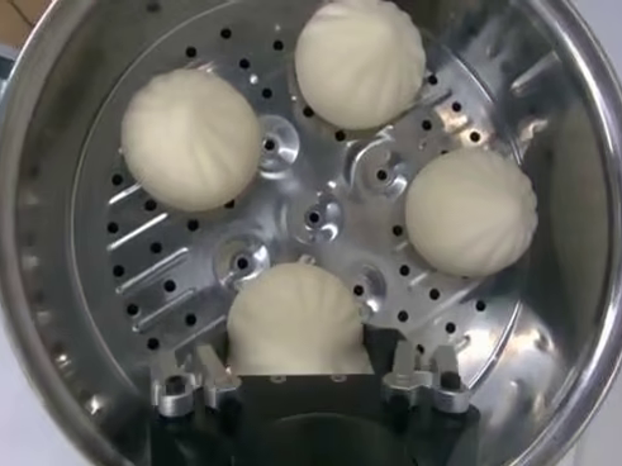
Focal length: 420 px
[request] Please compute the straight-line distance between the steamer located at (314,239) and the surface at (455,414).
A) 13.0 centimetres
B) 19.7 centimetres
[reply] A)
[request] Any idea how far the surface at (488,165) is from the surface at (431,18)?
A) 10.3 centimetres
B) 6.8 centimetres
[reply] A)
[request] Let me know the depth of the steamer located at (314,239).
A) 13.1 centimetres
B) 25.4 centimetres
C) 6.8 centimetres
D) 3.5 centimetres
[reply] B)
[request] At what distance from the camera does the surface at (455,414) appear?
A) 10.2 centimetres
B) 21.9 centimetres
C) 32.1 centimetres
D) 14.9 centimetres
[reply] D)
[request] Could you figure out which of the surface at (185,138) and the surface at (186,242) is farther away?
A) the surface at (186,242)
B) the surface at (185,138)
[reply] A)
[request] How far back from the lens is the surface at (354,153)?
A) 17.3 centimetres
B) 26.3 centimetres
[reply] B)
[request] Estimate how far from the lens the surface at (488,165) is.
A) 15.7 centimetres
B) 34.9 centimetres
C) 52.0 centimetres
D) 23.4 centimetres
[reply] D)
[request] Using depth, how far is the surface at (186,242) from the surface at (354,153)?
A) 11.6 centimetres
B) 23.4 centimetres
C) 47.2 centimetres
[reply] A)
